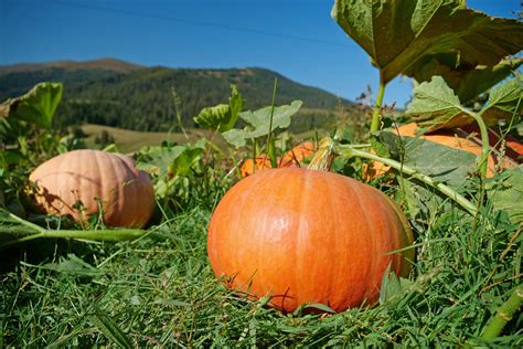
The pumpkin stem at (x=323, y=156) has a width of three centimetres.
Measured end to end, the orange pumpkin at (x=307, y=239) is approximately thirty-one centimetres.
Straight-line distance, the vine stem at (x=352, y=150) to the large pumpkin leaf at (x=262, y=123): twenty-two centimetres.
